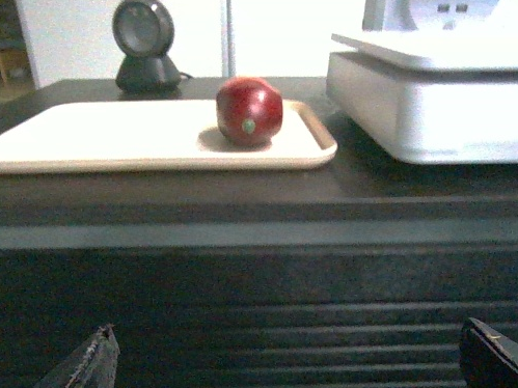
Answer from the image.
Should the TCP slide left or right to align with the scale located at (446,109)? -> right
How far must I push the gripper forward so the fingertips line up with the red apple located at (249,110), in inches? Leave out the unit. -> 11.4
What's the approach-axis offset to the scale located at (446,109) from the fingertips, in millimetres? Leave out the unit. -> 215
